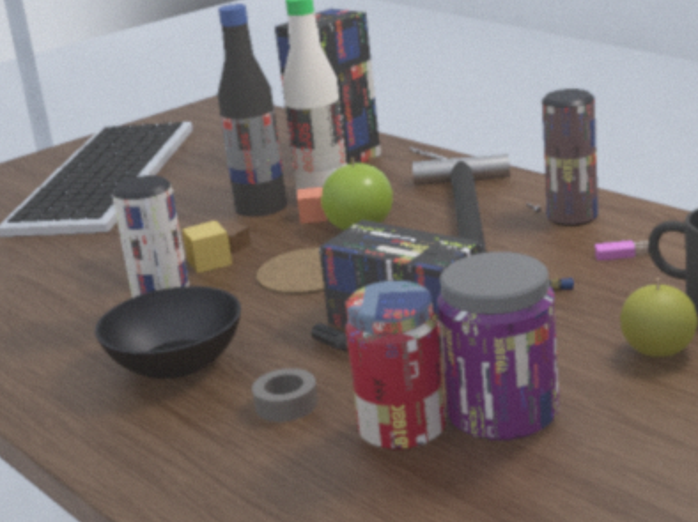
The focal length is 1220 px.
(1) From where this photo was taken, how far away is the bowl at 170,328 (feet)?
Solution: 3.6 ft.
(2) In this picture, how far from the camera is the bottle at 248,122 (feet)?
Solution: 4.3 ft.
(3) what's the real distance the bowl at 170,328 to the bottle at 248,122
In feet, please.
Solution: 1.0 ft.
